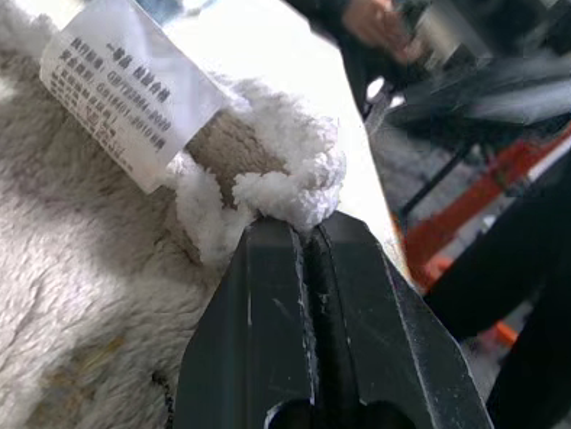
Question: So how far away from us is the white care tag at (135, 81) in this picture?
Answer: 3.9 in.

Question: What's the z-distance of point (371, 312) from the camera?
Answer: 2.7 in.

Question: Give me the range from the camera to point (386, 341).
Answer: 2.6 in.

